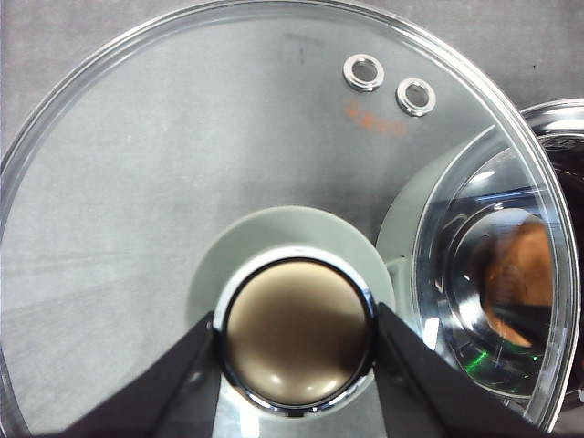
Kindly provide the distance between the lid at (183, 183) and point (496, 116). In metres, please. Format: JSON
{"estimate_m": 0.318}

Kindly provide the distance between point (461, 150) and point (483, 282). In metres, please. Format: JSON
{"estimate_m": 0.146}

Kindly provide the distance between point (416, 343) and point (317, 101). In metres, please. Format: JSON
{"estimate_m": 0.371}

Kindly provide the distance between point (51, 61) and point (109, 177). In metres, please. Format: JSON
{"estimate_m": 0.147}

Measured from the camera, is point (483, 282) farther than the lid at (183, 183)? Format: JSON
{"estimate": false}

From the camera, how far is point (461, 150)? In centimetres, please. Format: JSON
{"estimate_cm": 27.4}

